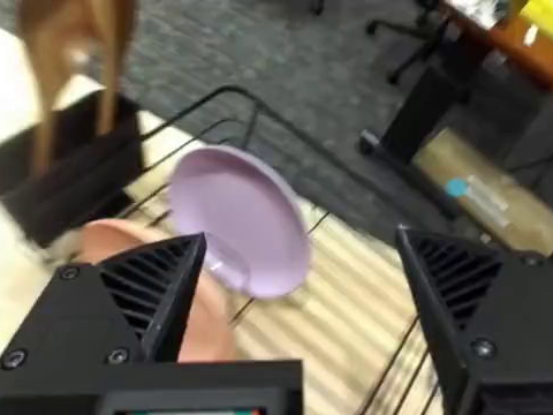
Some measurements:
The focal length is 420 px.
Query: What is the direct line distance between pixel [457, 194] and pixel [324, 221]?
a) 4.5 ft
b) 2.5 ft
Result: a
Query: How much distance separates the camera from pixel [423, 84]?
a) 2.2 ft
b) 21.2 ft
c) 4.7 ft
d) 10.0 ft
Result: c
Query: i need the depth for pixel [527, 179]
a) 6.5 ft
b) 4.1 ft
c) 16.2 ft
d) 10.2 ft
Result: a
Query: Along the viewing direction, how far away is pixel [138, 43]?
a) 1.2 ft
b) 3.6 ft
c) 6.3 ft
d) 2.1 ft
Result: c
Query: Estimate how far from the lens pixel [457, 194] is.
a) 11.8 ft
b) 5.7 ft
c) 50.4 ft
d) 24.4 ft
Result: b
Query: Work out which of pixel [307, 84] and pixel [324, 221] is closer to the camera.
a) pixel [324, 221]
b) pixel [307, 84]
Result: a
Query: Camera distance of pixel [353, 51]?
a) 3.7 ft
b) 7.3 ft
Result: b
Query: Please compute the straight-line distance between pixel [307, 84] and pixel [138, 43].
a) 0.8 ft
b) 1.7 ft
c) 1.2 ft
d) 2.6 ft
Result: d
